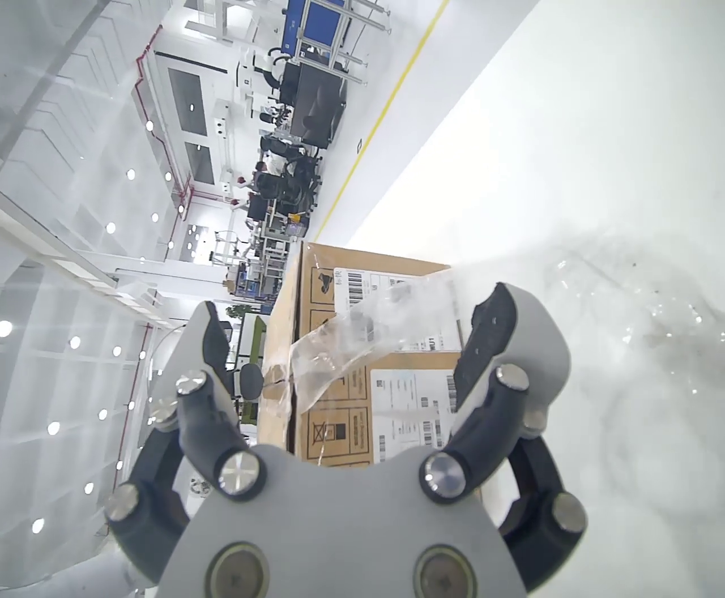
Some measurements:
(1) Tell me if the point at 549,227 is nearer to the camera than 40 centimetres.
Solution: Yep.
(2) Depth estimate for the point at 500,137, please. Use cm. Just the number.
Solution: 24.8
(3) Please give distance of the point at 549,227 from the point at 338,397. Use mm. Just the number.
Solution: 205
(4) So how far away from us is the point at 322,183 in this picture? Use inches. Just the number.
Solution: 172.1
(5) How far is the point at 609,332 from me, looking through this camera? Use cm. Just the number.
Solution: 15.2
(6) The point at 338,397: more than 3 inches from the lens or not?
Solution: Yep.
